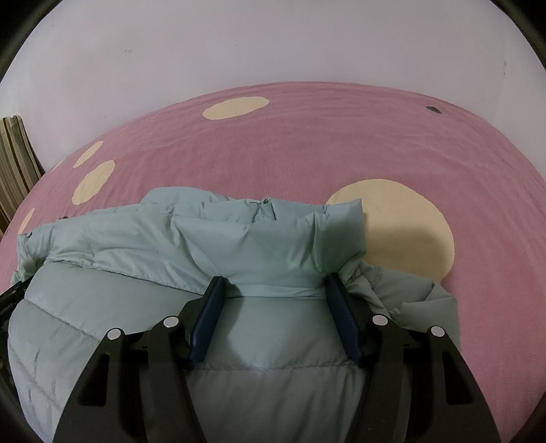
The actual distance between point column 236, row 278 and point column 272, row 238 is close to 3 centimeters.
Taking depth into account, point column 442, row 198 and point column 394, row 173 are 6 centimeters apart.
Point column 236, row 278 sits 12 centimeters from the camera.
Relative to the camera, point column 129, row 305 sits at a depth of 11 centimeters.
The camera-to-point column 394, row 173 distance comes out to 18 centimeters.
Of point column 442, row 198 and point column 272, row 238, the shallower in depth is point column 272, row 238.
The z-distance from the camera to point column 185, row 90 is 43 centimeters.
